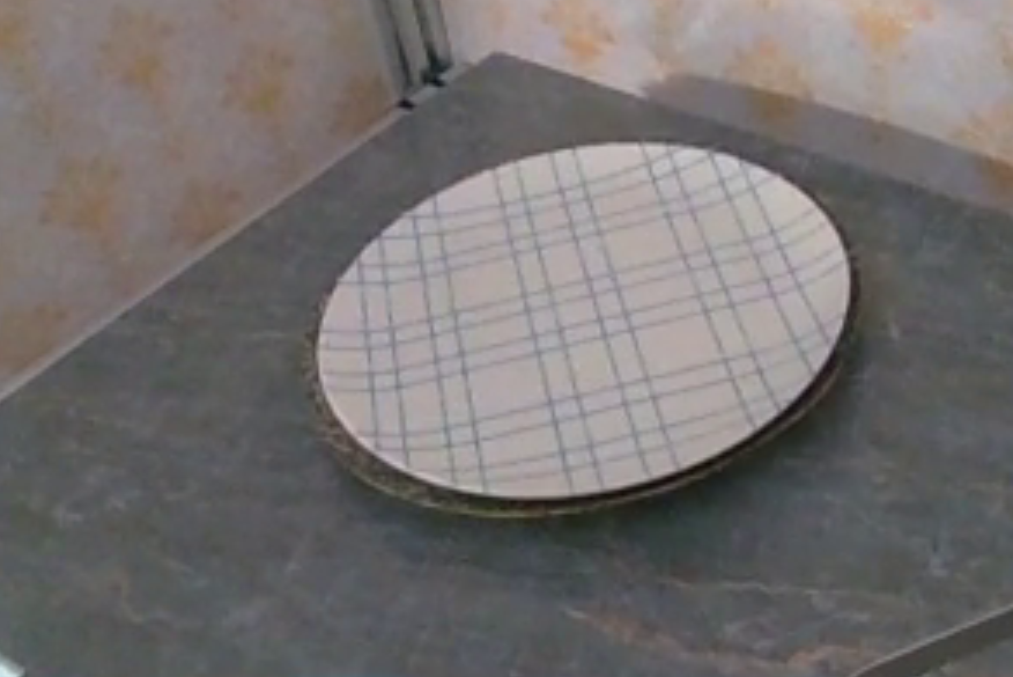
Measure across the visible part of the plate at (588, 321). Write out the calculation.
True span ~ 25.4 cm
Opposite edges: (320, 322), (848, 322)
Span in the image = 848 - 320 = 528 px
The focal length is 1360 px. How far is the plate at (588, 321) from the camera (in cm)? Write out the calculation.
Distance = focal length * true span / span in the image = 1360 * 25.4 / 528 = 65.4 cm
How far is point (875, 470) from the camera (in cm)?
57.7
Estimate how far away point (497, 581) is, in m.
0.578
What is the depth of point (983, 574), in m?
0.529
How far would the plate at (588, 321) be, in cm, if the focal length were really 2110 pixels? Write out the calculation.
Distance = focal length * true span / span in the image = 2110 * 25.4 / 528 = 101.5 cm
